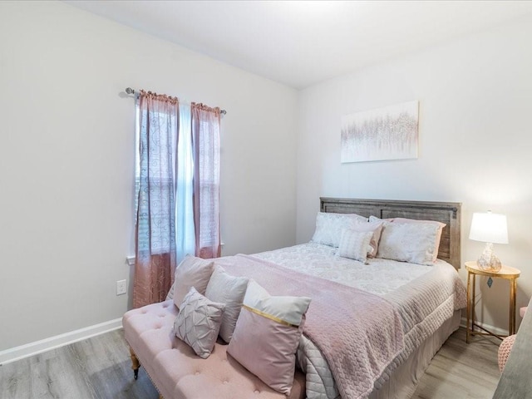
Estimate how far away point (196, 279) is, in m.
1.82
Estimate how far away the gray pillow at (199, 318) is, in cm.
142.1
